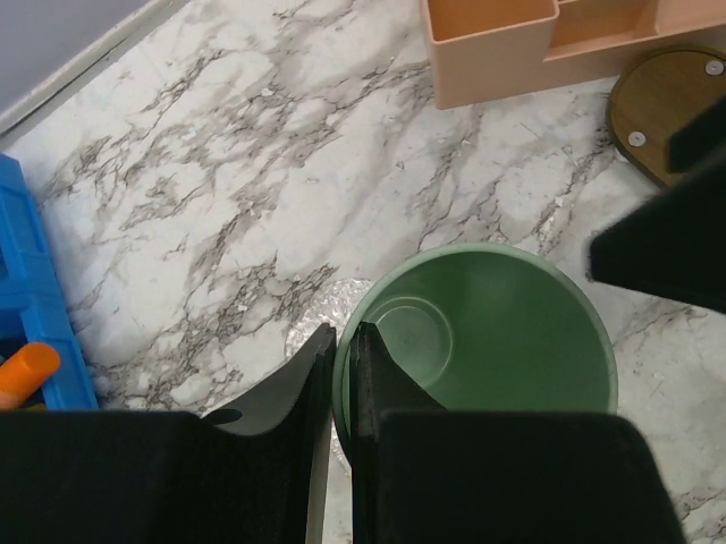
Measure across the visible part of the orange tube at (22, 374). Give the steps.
True size ~ 2.9 cm
Opposite edges: (8, 359), (36, 389)
Size in the image = sqrt((36 - 8)**2 + (389 - 359)**2) = 41 px
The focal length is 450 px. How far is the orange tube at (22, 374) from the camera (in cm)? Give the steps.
Distance from the camera = focal length * true size / size in the image = 450 * 2.9 / 41 = 31.8 cm
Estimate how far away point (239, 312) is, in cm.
38.8
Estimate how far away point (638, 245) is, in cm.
10.5
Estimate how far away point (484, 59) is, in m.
0.320
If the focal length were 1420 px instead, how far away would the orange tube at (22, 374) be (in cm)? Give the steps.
Distance from the camera = focal length * true size / size in the image = 1420 * 2.9 / 41 = 100.4 cm
